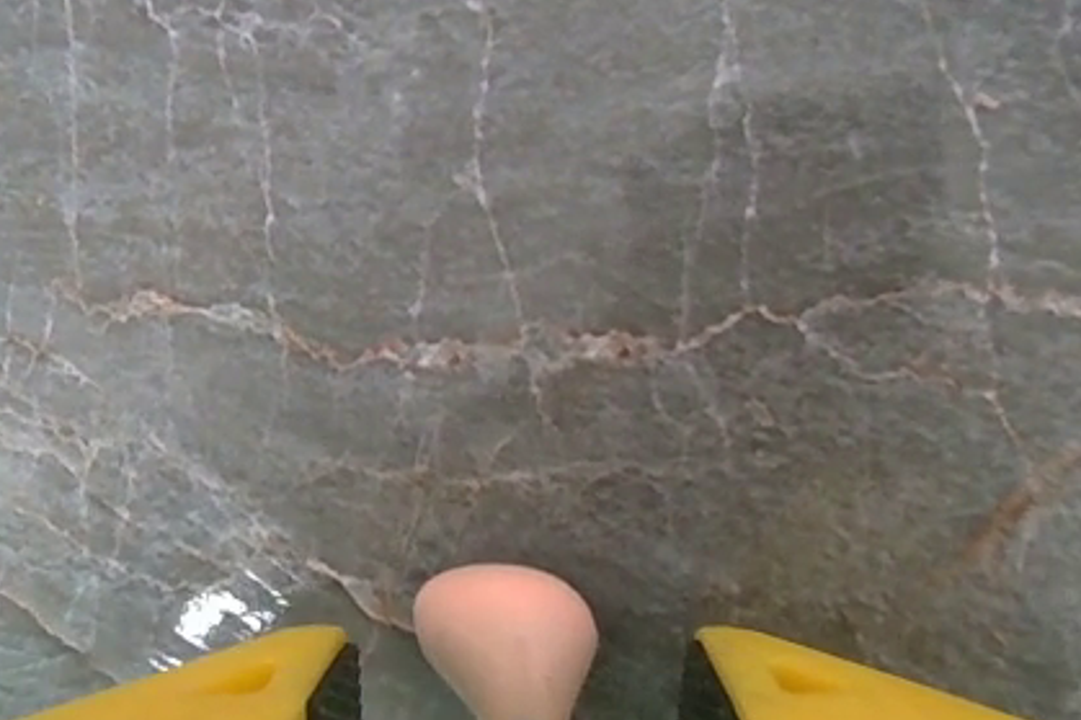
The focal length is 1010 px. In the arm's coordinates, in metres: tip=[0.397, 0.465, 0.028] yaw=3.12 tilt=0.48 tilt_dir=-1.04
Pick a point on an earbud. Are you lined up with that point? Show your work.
Earbud: pixel (504, 630)
Spot straight below the gripper: (522, 673)
Offset right in the picture ≈ 0.000 m
Offset up in the picture ≈ 0.007 m
Picture right, in the arm's axes = (cos(yaw), sin(yaw)) = (cos(3.12), sin(3.12)) = (-1.000, 0.022)
Picture up, in the arm's axes = (-sin(yaw), cos(yaw)) = (-0.022, -1.000)
Move = offset right * picture right + offset up * picture up = 0.000 * (-1.000, 0.022) + 0.007 * (-0.022, -1.000) = (0.000, -0.007) m
New position = tip + move = (0.397, 0.465) + (0.000, -0.007) = (0.397, 0.458) m
Distance to move = sqrt(0.000^2 + (-0.007)^2) = 0.007 m
Lined up (within 0.02 m)? 0.007 < 0.02, so yes
